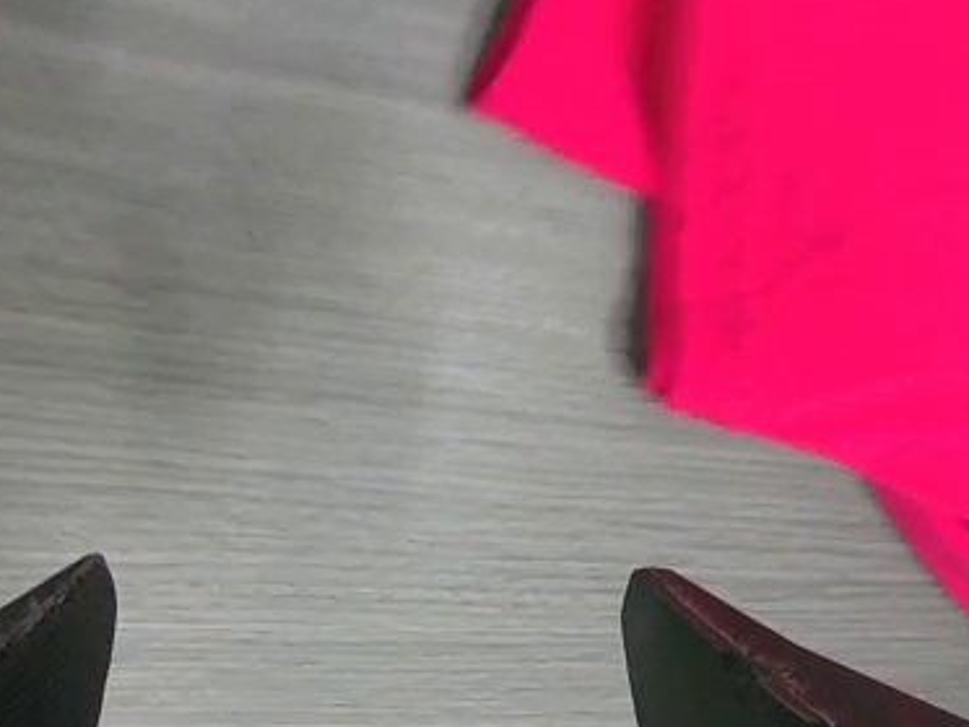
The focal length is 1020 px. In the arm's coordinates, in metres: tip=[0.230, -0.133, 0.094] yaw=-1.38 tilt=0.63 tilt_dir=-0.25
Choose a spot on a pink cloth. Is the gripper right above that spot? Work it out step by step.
Pink cloth: pixel (902, 76)
Where the gripper would land: (268, 441)
Offset right in the picture: about 0.134 m
Offset up in the picture: about 0.076 m
Picture right, in the arm's axes = (cos(yaw), sin(yaw)) = (cos(-1.38), sin(-1.38)) = (0.190, -0.982)
Picture up, in the arm's axes = (-sin(yaw), cos(yaw)) = (0.982, 0.190)
Move = offset right * picture right + offset up * picture up = 0.134 * (0.190, -0.982) + 0.076 * (0.982, 0.190) = (0.100, -0.117) m
New position = tip + move = (0.230, -0.133) + (0.100, -0.117) = (0.330, -0.250) m
Length of the move = sqrt(0.100^2 + (-0.117)^2) = 0.154 m
Lined up (within 0.02 m)? 0.154 >= 0.02, so no
